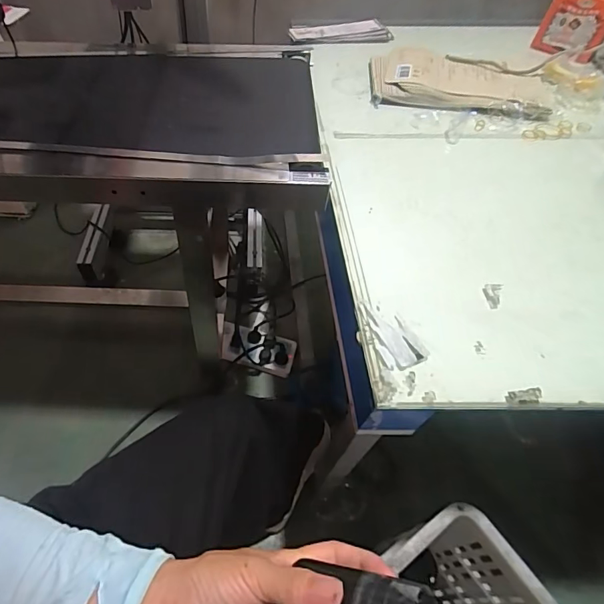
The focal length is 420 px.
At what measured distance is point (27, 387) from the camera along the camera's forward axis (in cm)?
98.5

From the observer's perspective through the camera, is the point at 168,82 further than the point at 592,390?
Yes

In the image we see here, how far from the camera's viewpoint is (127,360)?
1.065m

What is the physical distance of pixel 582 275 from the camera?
2.008 ft

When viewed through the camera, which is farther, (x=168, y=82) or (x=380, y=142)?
(x=380, y=142)

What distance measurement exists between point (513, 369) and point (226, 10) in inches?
51.10

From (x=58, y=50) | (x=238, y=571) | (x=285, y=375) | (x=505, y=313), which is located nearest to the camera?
(x=238, y=571)

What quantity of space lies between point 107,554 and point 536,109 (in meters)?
0.896

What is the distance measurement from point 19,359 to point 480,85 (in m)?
1.220

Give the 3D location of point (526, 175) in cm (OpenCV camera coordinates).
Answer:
(34.6, -20.9, 70.8)

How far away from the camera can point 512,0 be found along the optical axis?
125.5 centimetres

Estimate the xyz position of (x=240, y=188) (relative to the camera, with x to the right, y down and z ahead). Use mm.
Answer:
(-85, -153, 527)

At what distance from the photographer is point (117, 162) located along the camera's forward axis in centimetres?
51.1

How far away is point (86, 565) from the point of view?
0.912ft

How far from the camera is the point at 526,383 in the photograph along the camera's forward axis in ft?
1.704

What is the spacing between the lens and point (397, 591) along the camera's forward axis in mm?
260

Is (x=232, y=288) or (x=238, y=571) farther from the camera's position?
(x=232, y=288)

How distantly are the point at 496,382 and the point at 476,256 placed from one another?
17.3 cm

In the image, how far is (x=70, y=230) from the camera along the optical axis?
121.1cm

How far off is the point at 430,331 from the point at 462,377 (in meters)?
0.060

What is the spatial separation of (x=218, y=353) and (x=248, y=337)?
3.59 inches

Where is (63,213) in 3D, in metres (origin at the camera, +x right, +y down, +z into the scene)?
(-0.768, -0.284, 1.200)

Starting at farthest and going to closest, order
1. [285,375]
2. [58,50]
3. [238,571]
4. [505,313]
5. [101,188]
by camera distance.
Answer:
1. [285,375]
2. [58,50]
3. [505,313]
4. [101,188]
5. [238,571]
